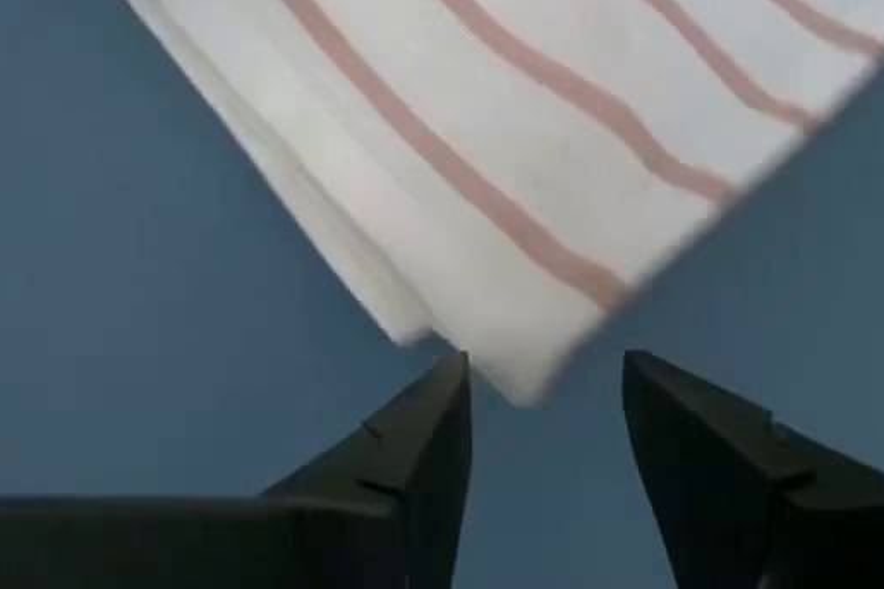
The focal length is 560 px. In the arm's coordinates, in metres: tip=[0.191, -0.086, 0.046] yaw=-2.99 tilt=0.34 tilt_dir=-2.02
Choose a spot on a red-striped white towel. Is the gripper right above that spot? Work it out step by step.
Red-striped white towel: pixel (505, 126)
Spot straight below the gripper: (491, 338)
Offset right in the image ~ 0.001 m
Offset up in the image ~ 0.058 m
Image right, in the arm's axes = (cos(yaw), sin(yaw)) = (cos(-2.99), sin(-2.99)) = (-0.989, -0.151)
Image up, in the arm's axes = (-sin(yaw), cos(yaw)) = (0.151, -0.989)
Move = offset right * image right + offset up * image up = 0.001 * (-0.989, -0.151) + 0.058 * (0.151, -0.989) = (0.008, -0.058) m
Goal = tip + move = (0.191, -0.086) + (0.008, -0.058) = (0.199, -0.144) m
Distance to move = sqrt(0.008**2 + (-0.058)**2) = 0.059 m
Lined up (within 0.02 m)? 0.059 >= 0.02, so no
